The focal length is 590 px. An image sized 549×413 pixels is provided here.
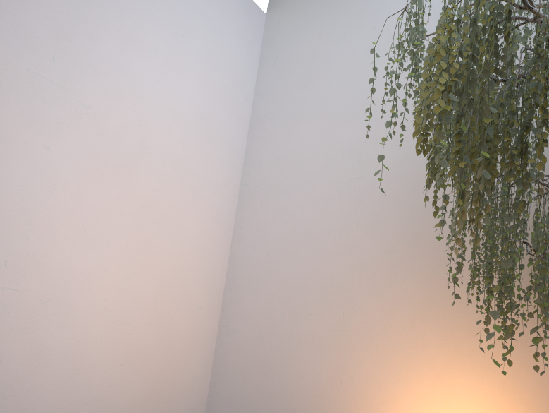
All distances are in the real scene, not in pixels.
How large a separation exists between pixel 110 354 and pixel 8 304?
1.82ft

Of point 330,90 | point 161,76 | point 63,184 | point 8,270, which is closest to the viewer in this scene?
point 8,270

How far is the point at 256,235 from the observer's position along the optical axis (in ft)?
12.1

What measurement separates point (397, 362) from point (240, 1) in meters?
2.45

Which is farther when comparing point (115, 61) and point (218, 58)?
point (218, 58)

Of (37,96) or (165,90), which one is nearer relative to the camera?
(37,96)

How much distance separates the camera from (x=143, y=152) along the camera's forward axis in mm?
3242

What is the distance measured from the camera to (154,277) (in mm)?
3255

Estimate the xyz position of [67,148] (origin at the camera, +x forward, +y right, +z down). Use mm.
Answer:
(2884, -867, -238)

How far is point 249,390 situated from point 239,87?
1848 mm

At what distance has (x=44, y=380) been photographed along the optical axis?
8.92 feet

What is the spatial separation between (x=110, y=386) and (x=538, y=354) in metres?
1.99

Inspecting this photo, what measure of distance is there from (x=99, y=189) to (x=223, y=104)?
3.48 ft

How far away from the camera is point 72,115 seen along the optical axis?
115 inches

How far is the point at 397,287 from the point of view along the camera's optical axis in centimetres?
310

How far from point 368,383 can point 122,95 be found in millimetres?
1880

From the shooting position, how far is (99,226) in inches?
118

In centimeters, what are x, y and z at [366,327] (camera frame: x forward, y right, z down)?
(313, 49, 65)

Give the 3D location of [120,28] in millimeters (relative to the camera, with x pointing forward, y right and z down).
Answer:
(3170, -713, -834)

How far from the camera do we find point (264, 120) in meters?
3.94

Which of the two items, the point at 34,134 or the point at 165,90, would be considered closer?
the point at 34,134

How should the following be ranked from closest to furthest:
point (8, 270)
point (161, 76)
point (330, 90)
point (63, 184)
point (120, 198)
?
1. point (8, 270)
2. point (63, 184)
3. point (120, 198)
4. point (161, 76)
5. point (330, 90)

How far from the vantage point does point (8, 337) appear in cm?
261
